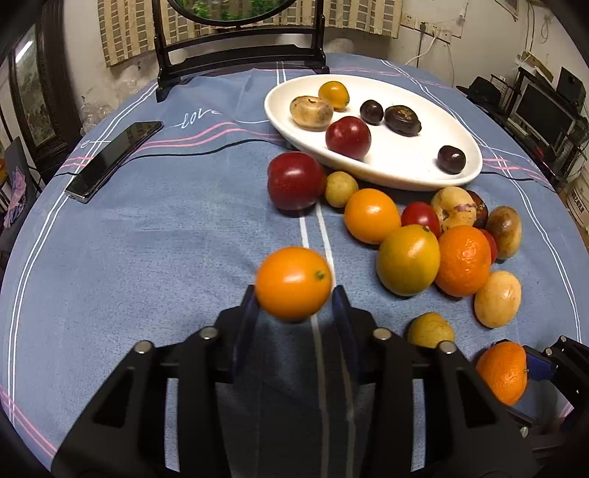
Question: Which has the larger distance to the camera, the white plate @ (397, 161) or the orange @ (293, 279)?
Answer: The white plate.

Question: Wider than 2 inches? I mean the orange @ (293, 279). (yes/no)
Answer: No.

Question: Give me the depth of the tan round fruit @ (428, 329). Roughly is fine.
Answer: 4 inches.

